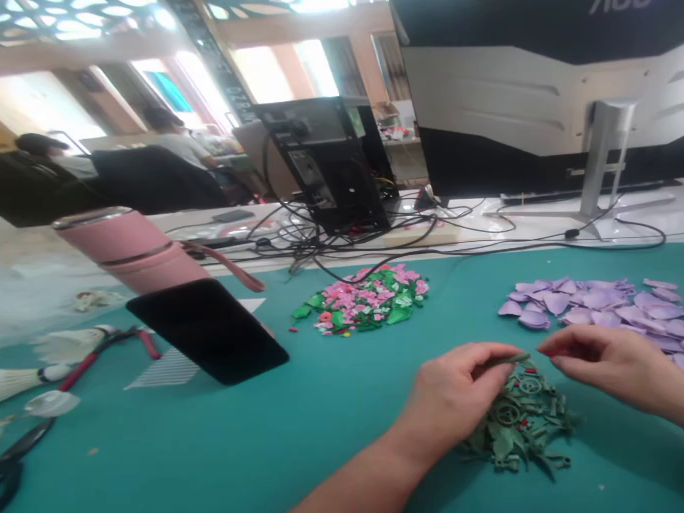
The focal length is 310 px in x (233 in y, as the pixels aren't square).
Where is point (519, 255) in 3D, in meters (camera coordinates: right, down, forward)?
(0.329, -0.012, 0.540)

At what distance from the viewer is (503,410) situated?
0.824ft

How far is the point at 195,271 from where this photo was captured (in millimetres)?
432

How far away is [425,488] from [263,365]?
274mm

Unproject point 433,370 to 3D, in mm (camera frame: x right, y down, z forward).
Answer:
(66, 118, 228)

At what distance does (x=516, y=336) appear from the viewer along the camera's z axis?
34.4 centimetres

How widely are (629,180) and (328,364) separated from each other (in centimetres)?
95.8

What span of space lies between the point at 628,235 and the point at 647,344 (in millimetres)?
505

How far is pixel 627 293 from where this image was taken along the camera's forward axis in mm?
333

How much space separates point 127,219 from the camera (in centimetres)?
41.8

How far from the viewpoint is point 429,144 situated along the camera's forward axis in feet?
2.291

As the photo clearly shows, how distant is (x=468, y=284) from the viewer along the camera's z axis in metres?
0.494

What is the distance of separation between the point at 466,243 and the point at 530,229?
0.152 meters

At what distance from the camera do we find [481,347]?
230mm

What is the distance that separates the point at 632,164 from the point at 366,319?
854 millimetres

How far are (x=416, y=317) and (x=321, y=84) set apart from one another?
843.8 centimetres

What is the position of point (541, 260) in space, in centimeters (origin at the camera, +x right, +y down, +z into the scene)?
(35.3, 0.0, 49.9)

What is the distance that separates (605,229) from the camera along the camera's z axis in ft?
1.692
